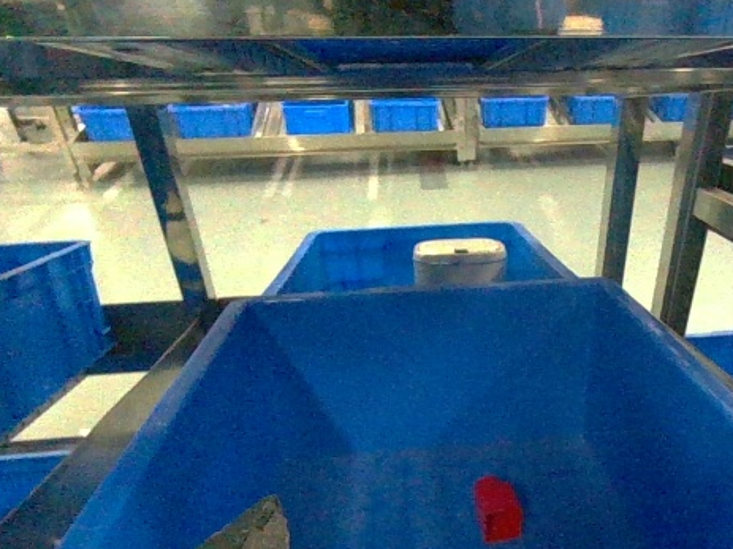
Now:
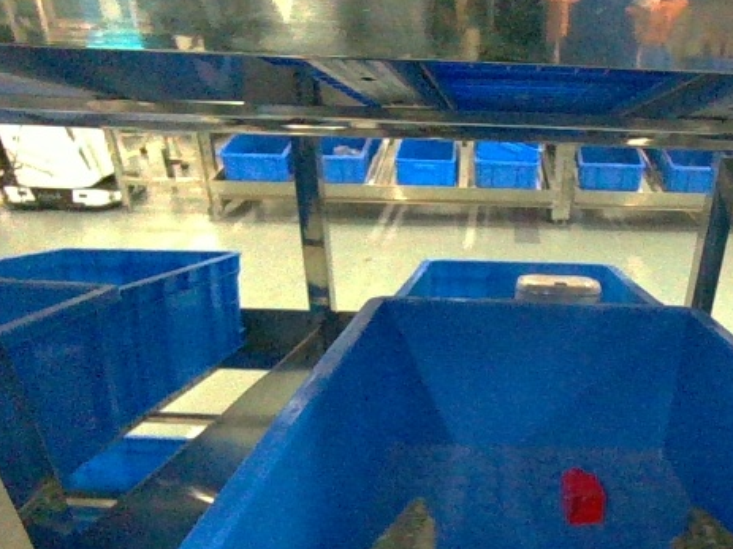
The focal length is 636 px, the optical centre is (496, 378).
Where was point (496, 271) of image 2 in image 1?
[392, 238]
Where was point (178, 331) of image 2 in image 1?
[15, 347]
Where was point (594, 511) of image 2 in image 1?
[511, 526]
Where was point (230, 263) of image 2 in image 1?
[77, 255]
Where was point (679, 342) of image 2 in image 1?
[591, 321]
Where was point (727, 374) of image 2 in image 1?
[644, 361]
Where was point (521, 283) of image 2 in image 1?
[418, 254]
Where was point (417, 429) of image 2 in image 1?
[308, 443]
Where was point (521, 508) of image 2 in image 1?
[432, 527]
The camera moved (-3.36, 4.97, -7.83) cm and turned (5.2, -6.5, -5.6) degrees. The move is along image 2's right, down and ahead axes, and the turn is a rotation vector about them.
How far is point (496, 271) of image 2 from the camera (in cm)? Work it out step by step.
Same point in image 1: (392, 238)
Lens distortion: small
Corrected for the turn = (392, 238) rotated by (-5.2, 6.5, 5.6) degrees = (477, 293)
Parallax in y = 293 − 271 = 22 px
Pixels from centre = 293 − 378 = -85 px
Depth = (focal length × move down − pixels from centre × move ahead) / parallax = (636 × 4.97 − (-85) × (-7.83)) / 22 = (3160.92 − 665.55) / 22 = 2495.37 / 22 = 113.4 cm
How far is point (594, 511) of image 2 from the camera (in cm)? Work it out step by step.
Same point in image 1: (511, 526)
Lens distortion: small
Corrected for the turn = (511, 526) rotated by (-5.2, 6.5, 5.6) degrees = (567, 594)
Parallax in y = 594 − 511 = 83 px
Pixels from centre = 594 − 378 = 216 px
Depth = (focal length × move down − pixels from centre × move ahead) / parallax = (636 × 4.97 − 216 × (-7.83)) / 83 = (3160.92 − (-1691.28)) / 83 = 4852.2 / 83 = 58.5 cm
